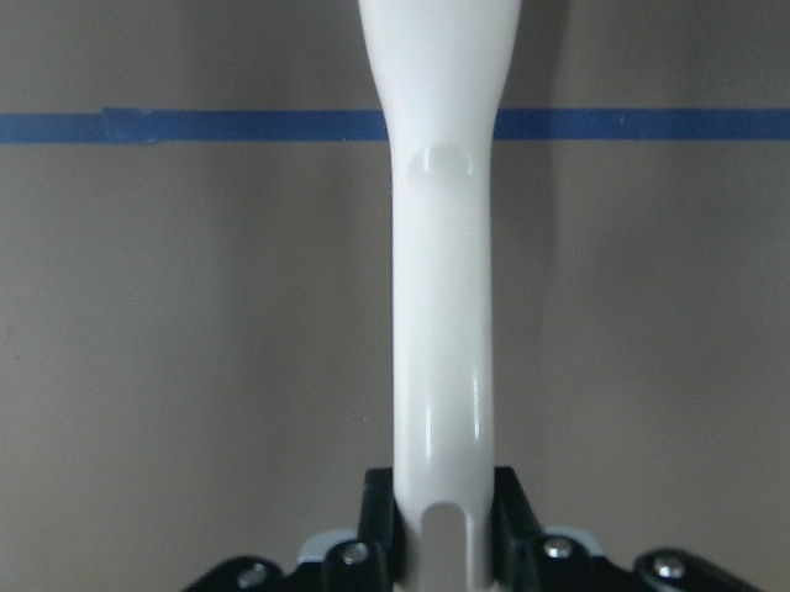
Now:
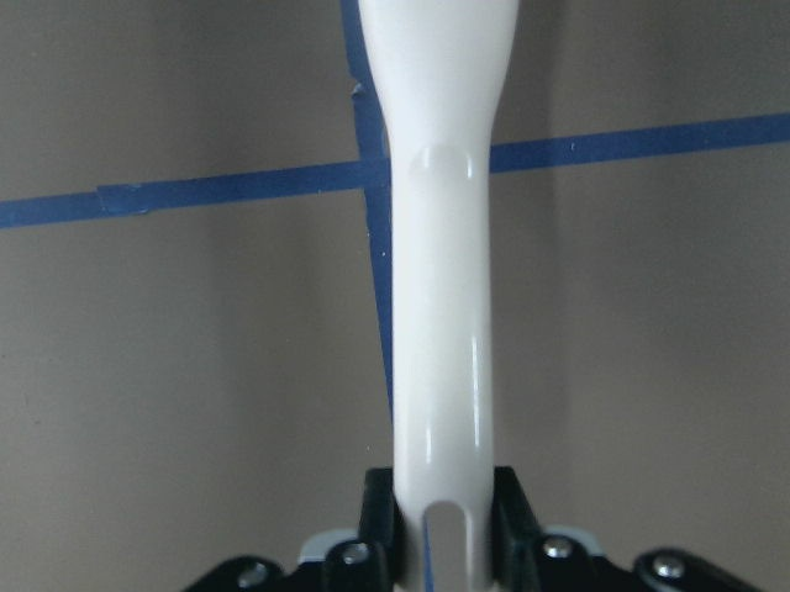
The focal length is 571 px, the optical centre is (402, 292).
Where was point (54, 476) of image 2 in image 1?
[32, 416]
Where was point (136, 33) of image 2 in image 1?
out of view
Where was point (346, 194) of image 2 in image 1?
[370, 145]
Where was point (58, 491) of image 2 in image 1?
[34, 432]
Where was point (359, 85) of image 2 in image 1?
hidden
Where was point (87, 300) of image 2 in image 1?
[81, 232]
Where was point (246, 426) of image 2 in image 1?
[240, 383]
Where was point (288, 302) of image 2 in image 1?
[298, 257]
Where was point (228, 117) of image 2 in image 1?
[254, 47]
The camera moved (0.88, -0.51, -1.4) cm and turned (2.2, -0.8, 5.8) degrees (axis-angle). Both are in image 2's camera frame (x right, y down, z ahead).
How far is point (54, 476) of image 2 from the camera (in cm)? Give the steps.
In image 1: (32, 416)
Lens distortion: small
With the camera's turn undone = (32, 416) rotated by (-2.2, 0.8, -5.8) degrees = (55, 475)
Disparity in x = 55 − 54 = 1 px, too small to triangulate
Estimated depth ≈ 24.5 cm
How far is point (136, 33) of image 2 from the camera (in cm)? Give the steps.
In image 1: out of view, so can't triangulate
Estimated depth ≈ 19.3 cm
